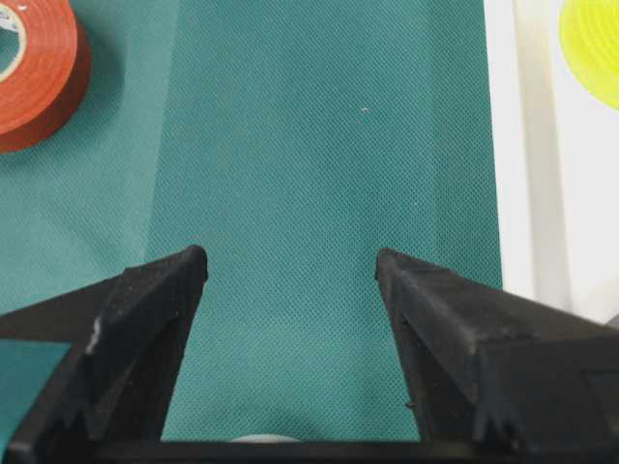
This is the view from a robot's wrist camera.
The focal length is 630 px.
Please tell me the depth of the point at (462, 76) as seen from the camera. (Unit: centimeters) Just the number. 26.2
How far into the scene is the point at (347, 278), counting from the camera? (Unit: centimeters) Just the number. 24.6
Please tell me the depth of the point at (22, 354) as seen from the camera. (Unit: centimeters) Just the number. 8.3
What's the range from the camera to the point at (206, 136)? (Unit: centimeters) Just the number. 25.4
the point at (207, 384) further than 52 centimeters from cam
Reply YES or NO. NO.
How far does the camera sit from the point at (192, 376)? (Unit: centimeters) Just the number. 23.8
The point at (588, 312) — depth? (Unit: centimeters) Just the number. 24.6
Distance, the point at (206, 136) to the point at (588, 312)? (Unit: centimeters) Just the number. 16.6
